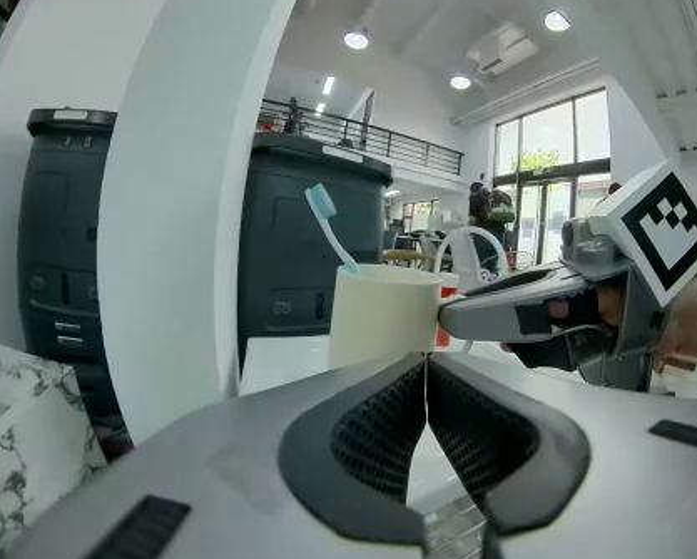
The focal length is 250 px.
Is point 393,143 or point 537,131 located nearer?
point 537,131

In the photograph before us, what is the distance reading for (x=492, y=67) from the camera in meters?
3.53

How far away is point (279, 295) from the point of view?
0.75 m

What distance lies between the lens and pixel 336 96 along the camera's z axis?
16.837 feet

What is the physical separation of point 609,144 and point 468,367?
18.831ft

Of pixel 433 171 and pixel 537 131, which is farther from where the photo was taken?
pixel 433 171

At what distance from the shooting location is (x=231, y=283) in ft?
1.87

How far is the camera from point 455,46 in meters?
3.64

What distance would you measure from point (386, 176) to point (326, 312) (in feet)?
1.60

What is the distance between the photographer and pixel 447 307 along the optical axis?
17.4cm

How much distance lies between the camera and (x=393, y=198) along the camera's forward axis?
6.74m

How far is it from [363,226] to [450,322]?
689 millimetres

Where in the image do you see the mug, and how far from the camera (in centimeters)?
(383, 312), 16.4 centimeters

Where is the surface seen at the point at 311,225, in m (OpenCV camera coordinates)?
(-0.110, -0.156, 0.741)

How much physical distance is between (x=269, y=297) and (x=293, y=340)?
0.484ft

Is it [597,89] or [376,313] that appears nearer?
[376,313]

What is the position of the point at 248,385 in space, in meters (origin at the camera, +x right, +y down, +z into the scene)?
(-0.191, 0.199, 0.478)

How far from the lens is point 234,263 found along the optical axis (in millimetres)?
595
